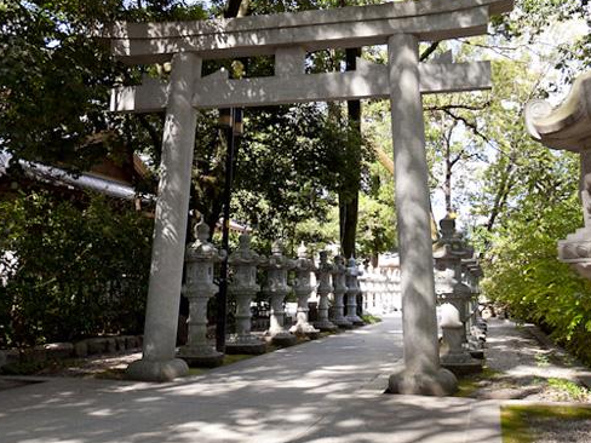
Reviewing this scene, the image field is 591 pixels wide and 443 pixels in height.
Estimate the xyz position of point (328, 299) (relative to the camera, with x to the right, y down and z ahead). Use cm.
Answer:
(91, 211, 1485)

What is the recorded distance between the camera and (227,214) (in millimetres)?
9031

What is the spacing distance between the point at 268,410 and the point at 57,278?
5.15m

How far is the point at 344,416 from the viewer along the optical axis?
16.7ft

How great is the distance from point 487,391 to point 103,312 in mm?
6771

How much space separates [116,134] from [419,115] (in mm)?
5462

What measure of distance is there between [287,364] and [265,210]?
17.0 feet

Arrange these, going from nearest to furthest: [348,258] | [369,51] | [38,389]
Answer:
[38,389]
[348,258]
[369,51]

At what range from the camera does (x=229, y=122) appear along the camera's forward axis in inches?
374

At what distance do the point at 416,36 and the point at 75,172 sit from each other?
562cm

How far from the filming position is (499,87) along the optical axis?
20050mm

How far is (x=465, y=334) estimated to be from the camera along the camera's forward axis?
8508 mm

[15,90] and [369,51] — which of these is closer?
[15,90]

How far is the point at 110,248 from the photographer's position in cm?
989

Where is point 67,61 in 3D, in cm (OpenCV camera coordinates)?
(-315, -222, 768)

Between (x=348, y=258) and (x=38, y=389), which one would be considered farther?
(x=348, y=258)

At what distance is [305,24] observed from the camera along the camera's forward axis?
688 cm

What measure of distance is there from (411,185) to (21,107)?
4.90m

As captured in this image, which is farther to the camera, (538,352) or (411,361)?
(538,352)

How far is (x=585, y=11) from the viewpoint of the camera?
803cm

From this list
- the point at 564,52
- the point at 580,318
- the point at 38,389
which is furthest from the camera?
the point at 564,52

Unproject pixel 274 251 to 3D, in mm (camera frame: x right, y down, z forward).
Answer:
(-414, 588, 10953)

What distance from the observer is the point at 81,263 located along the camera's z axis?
944 cm
